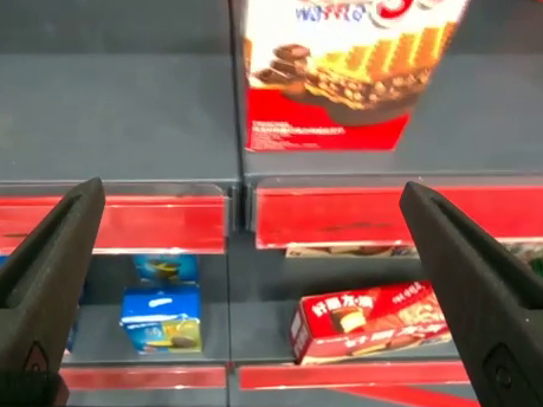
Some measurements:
From the viewpoint of this photo, the surface at (265, 45) is 179 mm away.
From the viewpoint of this photo, the red wafer box located at (336, 69) is 193 mm away.
From the viewpoint of this photo, the surface at (532, 133) is 263 mm away.
From the viewpoint of this photo, the surface at (484, 118) is 268 mm away.
From the viewpoint of this photo, the surface at (398, 62) is 193 mm away.
